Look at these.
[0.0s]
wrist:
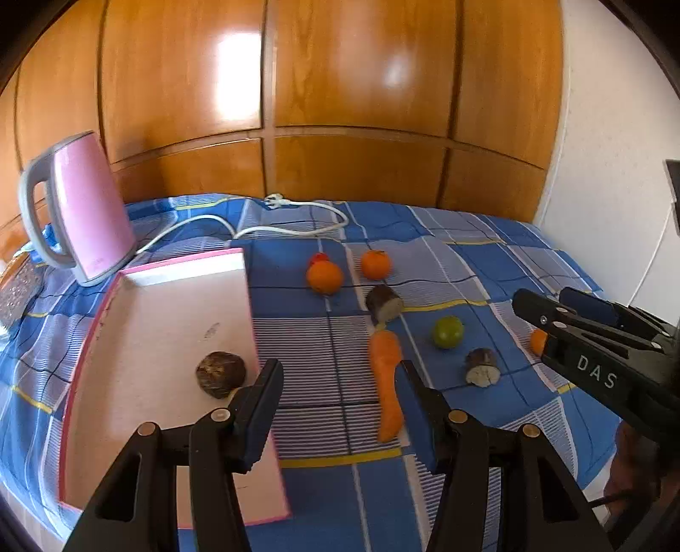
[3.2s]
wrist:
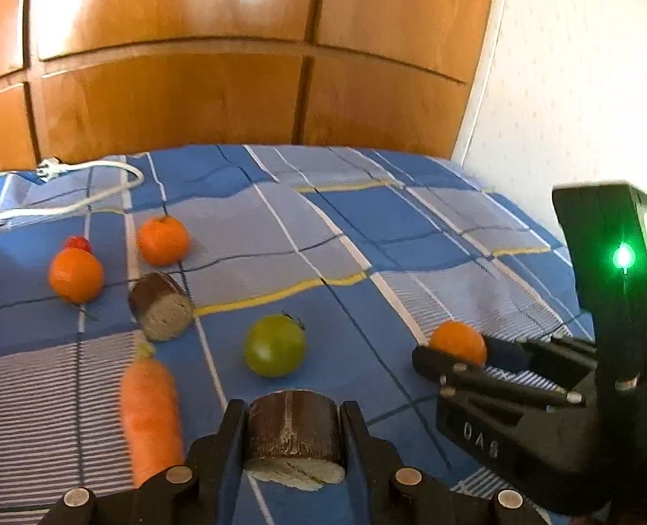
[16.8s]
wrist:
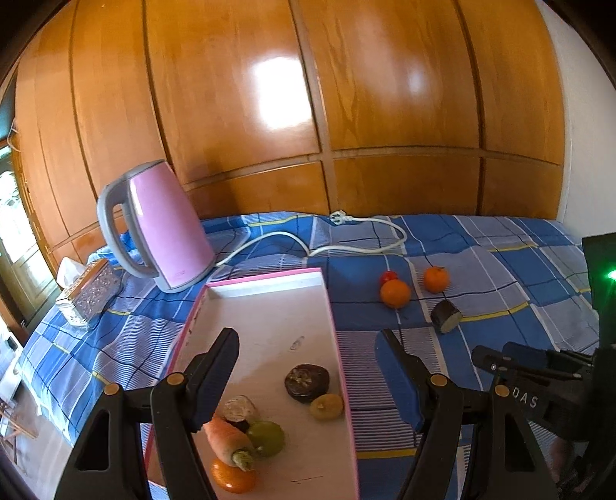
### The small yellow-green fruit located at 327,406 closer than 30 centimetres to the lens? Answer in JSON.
{"estimate": true}

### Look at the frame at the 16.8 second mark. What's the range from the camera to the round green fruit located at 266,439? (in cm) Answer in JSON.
{"estimate_cm": 14.8}

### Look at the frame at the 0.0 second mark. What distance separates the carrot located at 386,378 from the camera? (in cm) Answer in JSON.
{"estimate_cm": 19.2}

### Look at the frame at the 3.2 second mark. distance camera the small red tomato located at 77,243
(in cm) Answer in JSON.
{"estimate_cm": 20.2}

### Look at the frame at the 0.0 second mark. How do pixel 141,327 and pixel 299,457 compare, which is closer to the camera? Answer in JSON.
{"estimate": "pixel 299,457"}

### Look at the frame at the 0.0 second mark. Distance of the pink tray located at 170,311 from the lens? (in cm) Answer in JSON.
{"estimate_cm": 24.8}

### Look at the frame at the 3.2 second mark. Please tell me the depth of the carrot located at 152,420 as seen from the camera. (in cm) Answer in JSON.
{"estimate_cm": 11.7}

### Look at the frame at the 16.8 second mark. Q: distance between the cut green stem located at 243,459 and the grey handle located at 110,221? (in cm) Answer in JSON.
{"estimate_cm": 35.4}

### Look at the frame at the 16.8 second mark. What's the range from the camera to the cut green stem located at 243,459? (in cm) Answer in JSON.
{"estimate_cm": 11.6}

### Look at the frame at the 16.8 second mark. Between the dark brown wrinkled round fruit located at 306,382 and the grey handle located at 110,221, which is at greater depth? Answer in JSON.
{"estimate": "grey handle"}

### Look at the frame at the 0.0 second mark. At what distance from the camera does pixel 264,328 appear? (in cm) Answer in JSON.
{"estimate_cm": 24.9}

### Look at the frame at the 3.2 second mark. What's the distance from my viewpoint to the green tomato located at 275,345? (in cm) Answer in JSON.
{"estimate_cm": 16.4}

